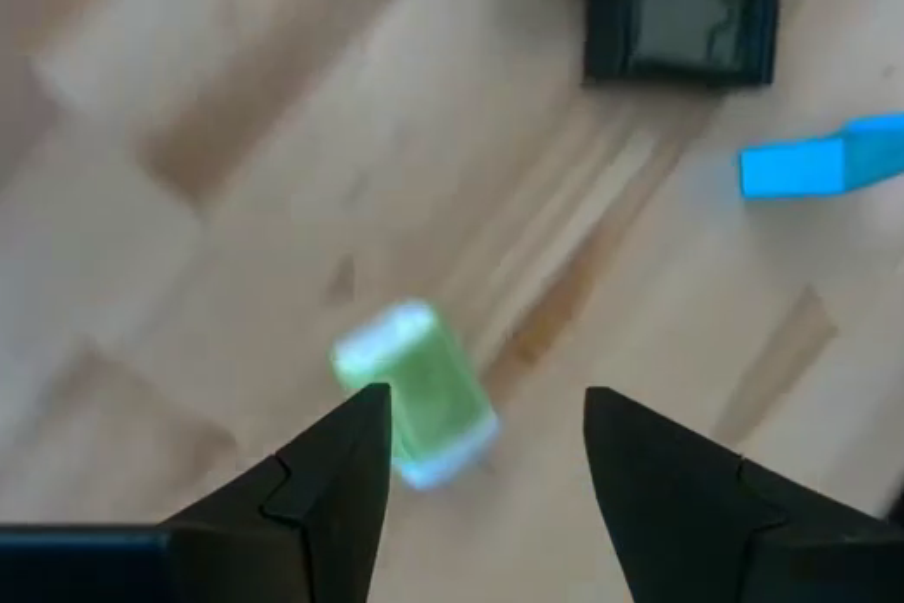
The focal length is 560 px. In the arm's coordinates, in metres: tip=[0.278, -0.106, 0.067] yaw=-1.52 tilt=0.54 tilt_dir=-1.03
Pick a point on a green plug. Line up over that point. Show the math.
Green plug: at (416, 390)
Going straight down, the gripper lands at: (417, 383)
Error right in the image ≈ -0.001 m
Error up in the image ≈ -0.002 m
Image right, in the arm's axes = (cos(yaw), sin(yaw)) = (cos(-1.52), sin(-1.52)) = (0.051, -0.999)
Image up, in the arm's axes = (-sin(yaw), cos(yaw)) = (0.999, 0.051)
Move = error right * image right + error up * image up = -0.001 * (0.051, -0.999) + (-0.002) * (0.999, 0.051) = (-0.002, 0.001) m
Goal = tip + move = (0.278, -0.106) + (-0.002, 0.001) = (0.276, -0.105) m
Length of the move = sqrt((-0.002)^2 + 0.001^2) = 0.002 m
Lined up to begin with (within 0.02 m)? 0.002 < 0.02, so yes
